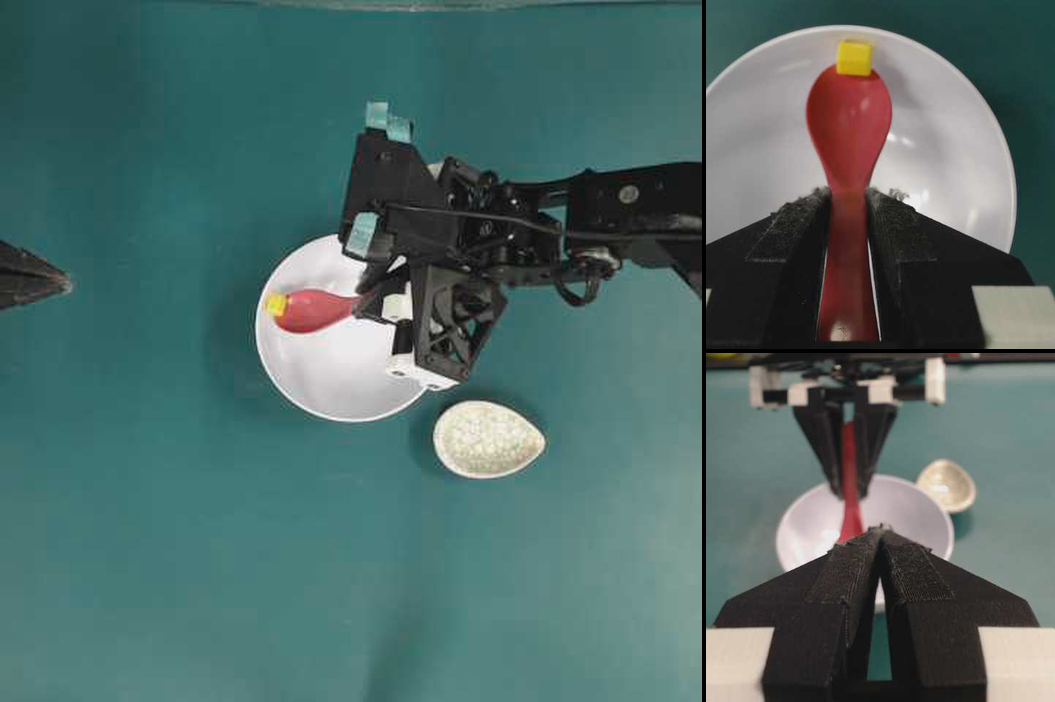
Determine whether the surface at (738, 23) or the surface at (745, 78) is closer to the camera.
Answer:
the surface at (745, 78)
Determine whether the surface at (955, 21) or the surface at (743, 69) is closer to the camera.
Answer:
the surface at (743, 69)
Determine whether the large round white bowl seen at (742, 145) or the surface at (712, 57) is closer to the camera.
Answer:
the large round white bowl seen at (742, 145)
